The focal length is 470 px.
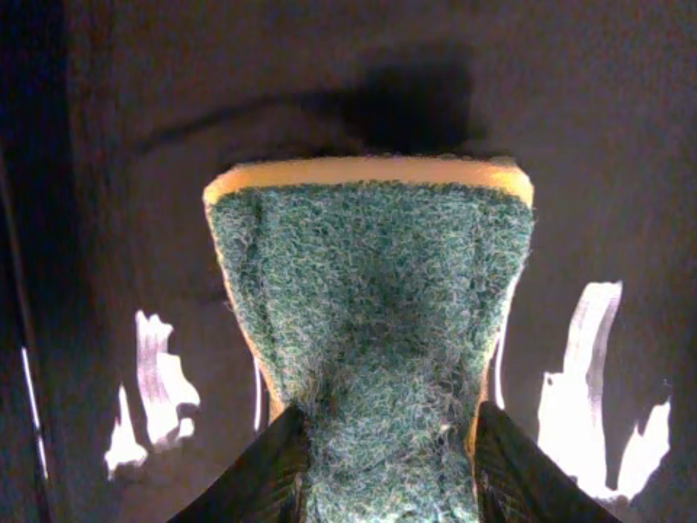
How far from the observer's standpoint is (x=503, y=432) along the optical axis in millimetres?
76

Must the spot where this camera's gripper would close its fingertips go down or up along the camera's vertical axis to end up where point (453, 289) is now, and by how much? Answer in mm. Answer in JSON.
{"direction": "up", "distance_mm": 29}

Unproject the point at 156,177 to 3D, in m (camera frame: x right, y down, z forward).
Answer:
(-0.040, -0.018, 0.103)

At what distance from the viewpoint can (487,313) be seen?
0.265 feet

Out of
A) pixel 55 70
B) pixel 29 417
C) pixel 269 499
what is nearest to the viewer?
pixel 269 499

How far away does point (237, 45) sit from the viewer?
9.3 cm

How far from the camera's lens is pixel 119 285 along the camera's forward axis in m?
0.112

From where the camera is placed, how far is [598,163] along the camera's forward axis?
0.302 feet

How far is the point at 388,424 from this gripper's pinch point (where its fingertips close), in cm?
0.9

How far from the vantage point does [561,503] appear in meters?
0.056

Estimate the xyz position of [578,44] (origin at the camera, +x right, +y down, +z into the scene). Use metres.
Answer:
(0.044, -0.042, 0.086)

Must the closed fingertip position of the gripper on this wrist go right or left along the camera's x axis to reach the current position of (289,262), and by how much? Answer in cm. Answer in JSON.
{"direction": "left", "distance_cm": 1.8}

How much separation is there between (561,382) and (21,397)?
0.128m

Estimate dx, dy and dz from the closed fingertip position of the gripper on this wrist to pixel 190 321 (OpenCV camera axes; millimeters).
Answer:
(-45, -20, 18)

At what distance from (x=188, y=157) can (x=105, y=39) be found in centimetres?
2.6

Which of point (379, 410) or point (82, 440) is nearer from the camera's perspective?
point (379, 410)

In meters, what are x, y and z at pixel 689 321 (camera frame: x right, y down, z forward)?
(0.078, 0.014, 0.100)

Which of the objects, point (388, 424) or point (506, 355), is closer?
point (388, 424)

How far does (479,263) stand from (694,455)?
3.45 inches

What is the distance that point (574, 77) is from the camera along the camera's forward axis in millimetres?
88

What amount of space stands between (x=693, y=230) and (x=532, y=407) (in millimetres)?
54

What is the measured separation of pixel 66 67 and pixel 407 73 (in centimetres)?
6.7

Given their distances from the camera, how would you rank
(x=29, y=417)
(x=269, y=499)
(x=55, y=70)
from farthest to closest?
(x=29, y=417) > (x=55, y=70) > (x=269, y=499)

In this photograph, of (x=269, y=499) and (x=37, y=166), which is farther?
(x=37, y=166)

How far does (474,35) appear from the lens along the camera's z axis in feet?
0.287

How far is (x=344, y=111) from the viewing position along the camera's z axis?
3.72 inches

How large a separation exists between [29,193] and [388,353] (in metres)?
0.084
